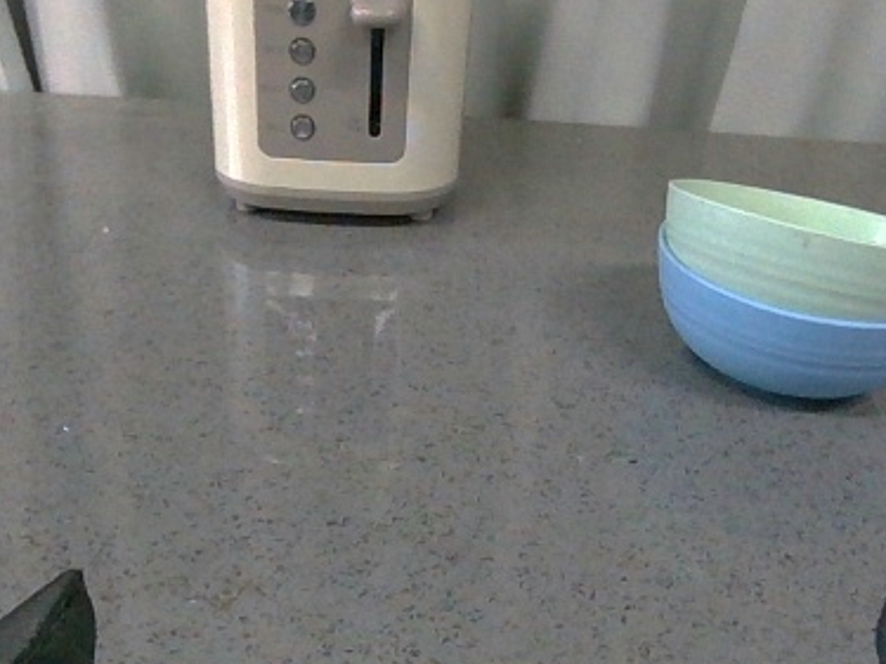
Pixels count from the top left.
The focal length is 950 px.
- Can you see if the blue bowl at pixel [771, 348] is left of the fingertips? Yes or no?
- no
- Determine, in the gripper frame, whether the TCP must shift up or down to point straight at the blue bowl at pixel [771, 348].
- down
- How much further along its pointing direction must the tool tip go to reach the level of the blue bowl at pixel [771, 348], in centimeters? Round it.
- 26 centimeters
